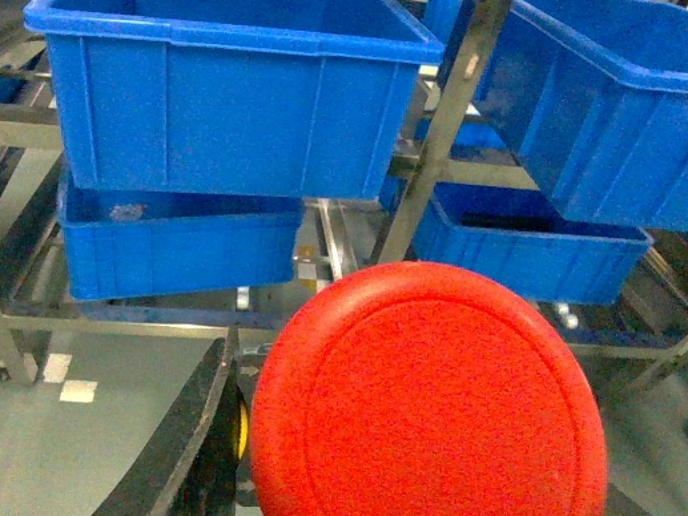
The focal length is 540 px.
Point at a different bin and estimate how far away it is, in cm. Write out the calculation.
Location: (221, 68)
Edges: (51, 57), (416, 73)
Apparent span = √((416 - 51)² + (73 - 57)²) = 365 px
Actual span ≈ 31.5 cm
Depth = focal length · actual span / apparent span = 540 · 31.5 / 365 = 46.6 cm
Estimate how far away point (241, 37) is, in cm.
43.6
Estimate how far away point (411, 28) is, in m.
0.513
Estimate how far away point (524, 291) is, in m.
1.097
